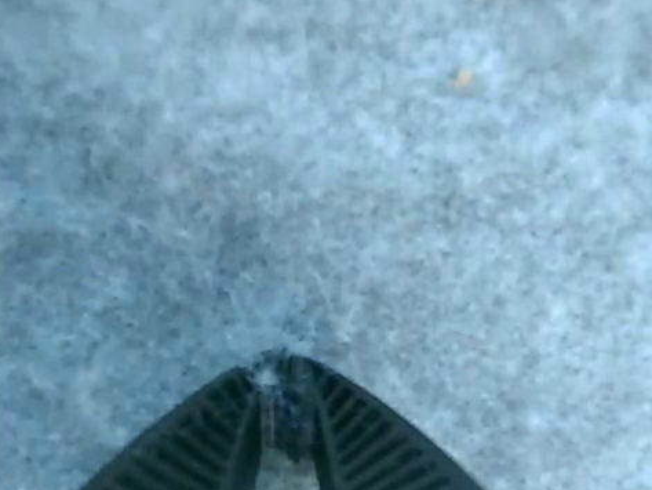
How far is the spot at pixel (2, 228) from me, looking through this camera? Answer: Around 4.6 inches.
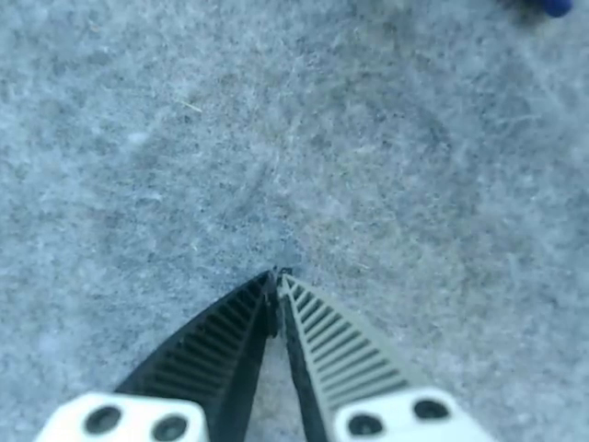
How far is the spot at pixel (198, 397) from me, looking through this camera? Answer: Around 3.1 inches.
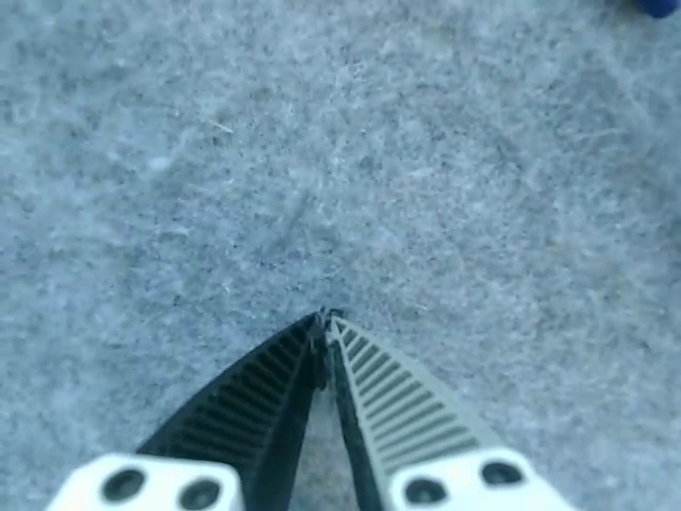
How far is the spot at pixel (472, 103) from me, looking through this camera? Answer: Around 4.5 inches.
